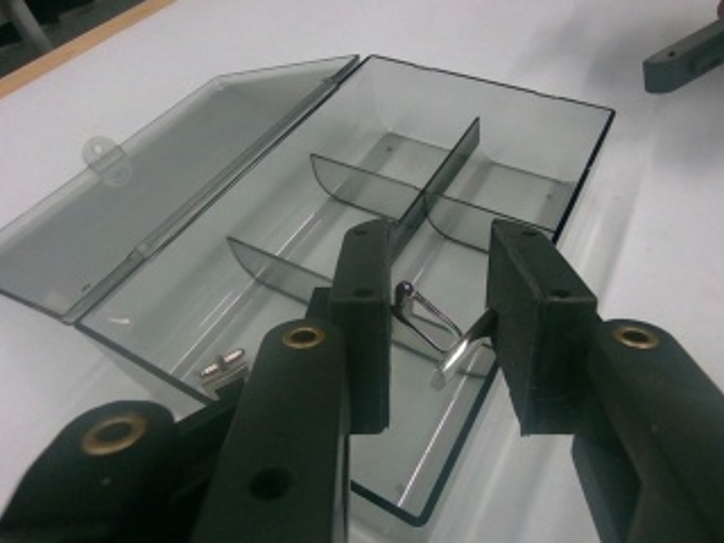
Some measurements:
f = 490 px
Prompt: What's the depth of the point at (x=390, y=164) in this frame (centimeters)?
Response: It's 26.0 cm away.

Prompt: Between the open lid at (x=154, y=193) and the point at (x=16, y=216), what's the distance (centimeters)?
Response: I'd say 7.0 cm.

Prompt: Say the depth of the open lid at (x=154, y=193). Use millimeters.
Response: Around 268 mm.

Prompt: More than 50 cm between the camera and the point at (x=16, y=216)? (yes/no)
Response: no

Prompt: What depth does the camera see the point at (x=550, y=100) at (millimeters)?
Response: Depth: 210 mm.

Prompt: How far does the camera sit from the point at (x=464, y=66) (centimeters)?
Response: Close to 31.8 cm.

